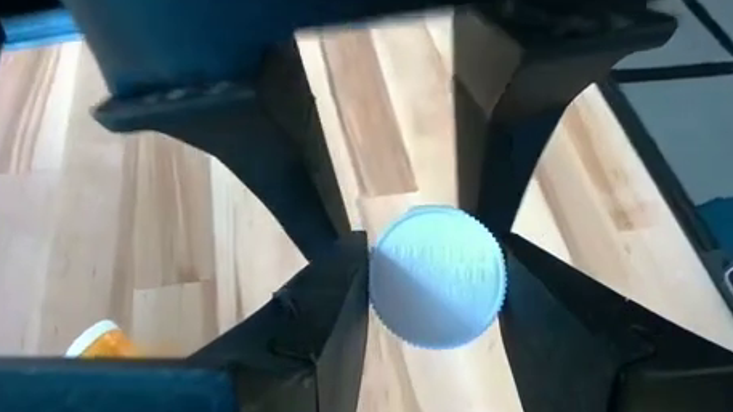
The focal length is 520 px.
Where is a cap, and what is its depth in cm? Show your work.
Location: (435, 236)
Edge pixels: (438, 206), (438, 348)
Size in pixels = 348 - 206 = 142 px
Actual size ≈ 2.5 cm
Distance = focal length * actual size / size in pixels = 520 * 2.5 / 142 = 9.2 cm
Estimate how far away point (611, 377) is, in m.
0.061
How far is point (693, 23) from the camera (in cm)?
201.1
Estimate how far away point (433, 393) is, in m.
0.274
